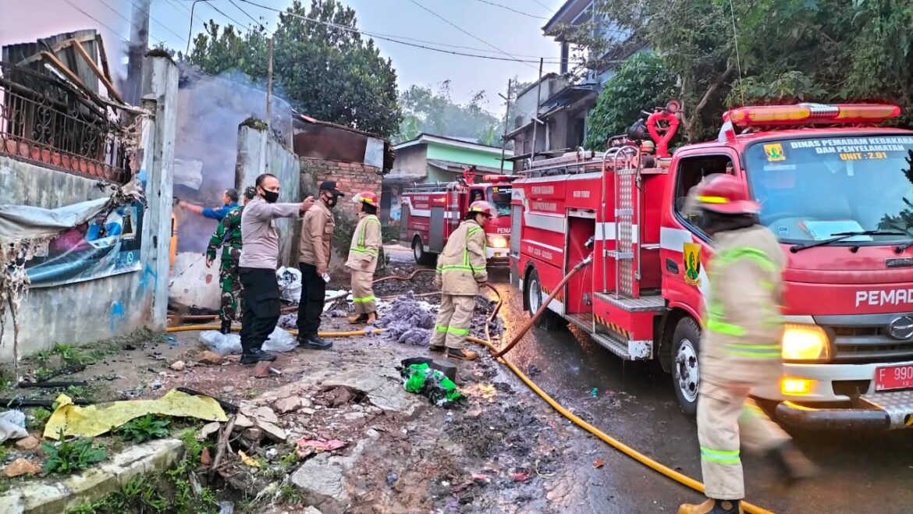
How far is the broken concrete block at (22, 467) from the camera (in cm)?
295.7
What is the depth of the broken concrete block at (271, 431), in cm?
391.6
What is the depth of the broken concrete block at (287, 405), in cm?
437.9
